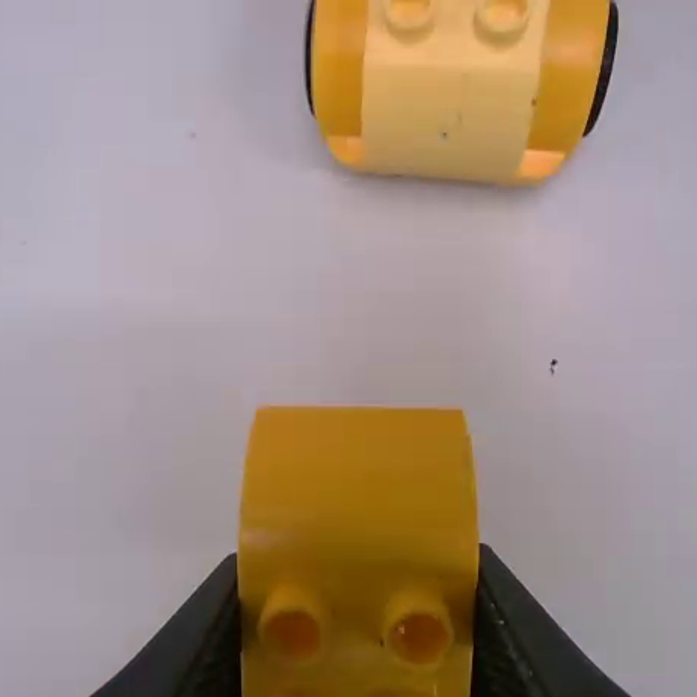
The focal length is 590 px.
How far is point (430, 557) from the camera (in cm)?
7.7
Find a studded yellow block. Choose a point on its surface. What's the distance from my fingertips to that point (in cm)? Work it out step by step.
Where the fingertips would meet: at (356, 581), depth ≈ 9.5 cm
Studded yellow block: at (359, 551), depth ≈ 7.7 cm
Forward = object depth - fingertip depth = 7.7 - 9.5 = -1.8 cm
Right of the fingertips ≈ 0.0 cm
Down from the fingertips ≈ -1.0 cm
Total distance = √(forward² + right² + down²) = √((-1.8)² + 0.0² + (-1.0)²) = 2.1 cm
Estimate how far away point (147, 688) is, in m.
0.06
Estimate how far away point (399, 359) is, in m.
0.15
